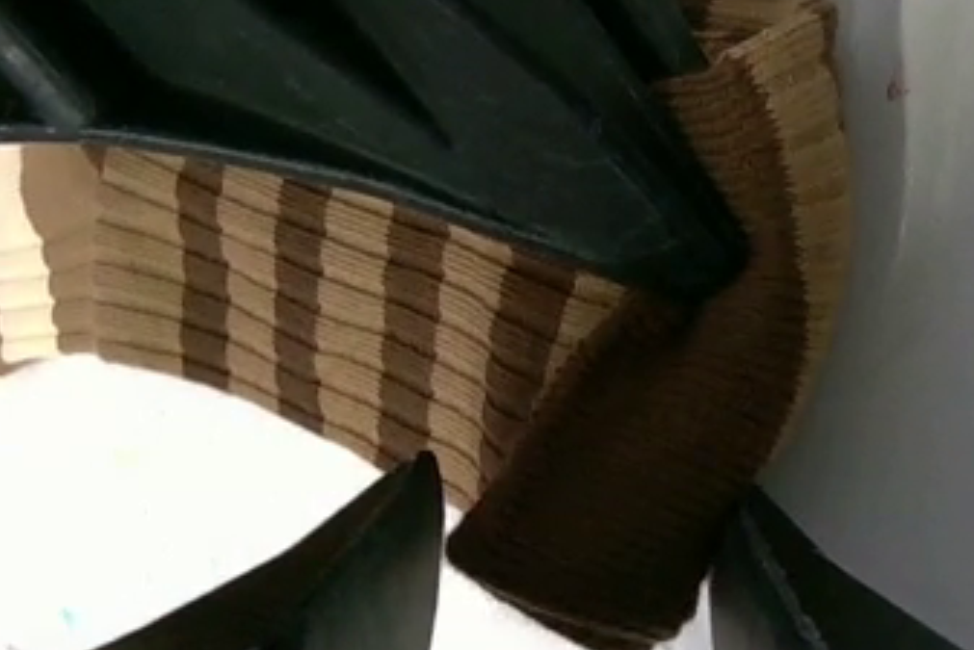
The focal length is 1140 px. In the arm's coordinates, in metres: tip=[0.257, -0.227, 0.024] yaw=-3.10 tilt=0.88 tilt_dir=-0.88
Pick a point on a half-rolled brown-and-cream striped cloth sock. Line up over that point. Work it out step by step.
Half-rolled brown-and-cream striped cloth sock: pixel (596, 417)
Where the gripper would land: (575, 494)
Gap right in the picture ≈ 0.006 m
Gap up in the picture ≈ 0.012 m
Picture right, in the arm's axes = (cos(yaw), sin(yaw)) = (cos(-3.10), sin(-3.10)) = (-0.999, -0.042)
Picture up, in the arm's axes = (-sin(yaw), cos(yaw)) = (0.042, -0.999)
Move = gap right * picture right + gap up * picture up = 0.006 * (-0.999, -0.042) + 0.012 * (0.042, -0.999) = (-0.005, -0.012) m
Goal = tip + move = (0.257, -0.227) + (-0.005, -0.012) = (0.252, -0.239) m
Length of the move = sqrt((-0.005)^2 + (-0.012)^2) = 0.013 m
Lined up before moving (within 0.02 m)? 0.013 < 0.02, so yes
